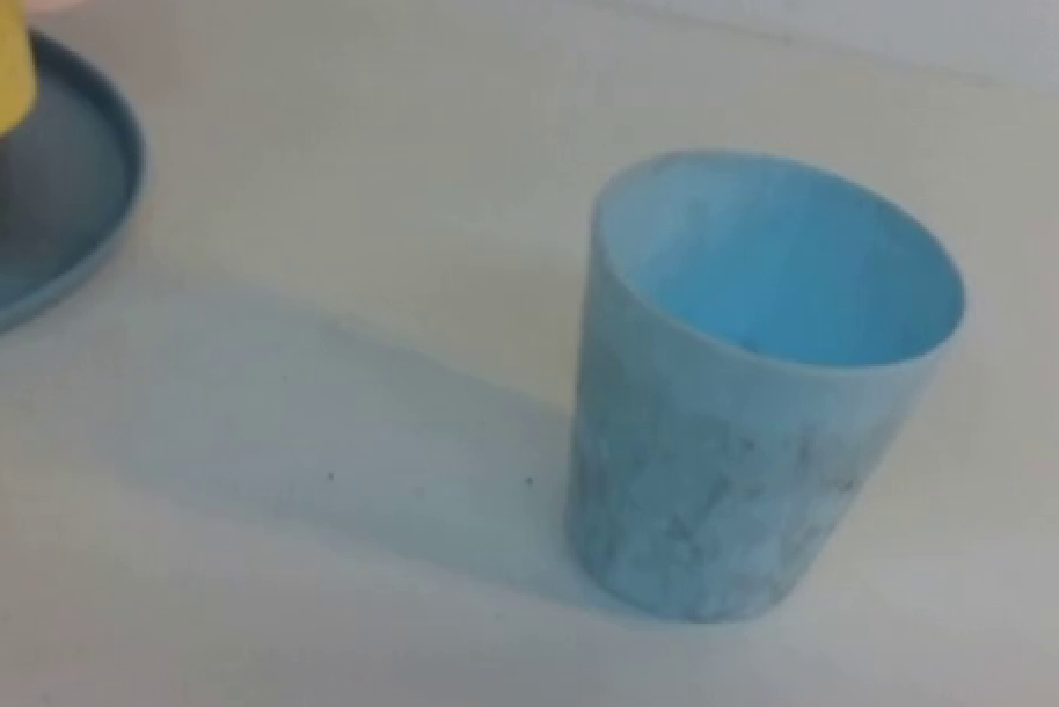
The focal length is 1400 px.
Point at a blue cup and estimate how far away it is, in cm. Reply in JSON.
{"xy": [763, 385], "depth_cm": 26.0}
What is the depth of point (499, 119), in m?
0.475
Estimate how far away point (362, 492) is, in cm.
33.7
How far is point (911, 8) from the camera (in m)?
0.546
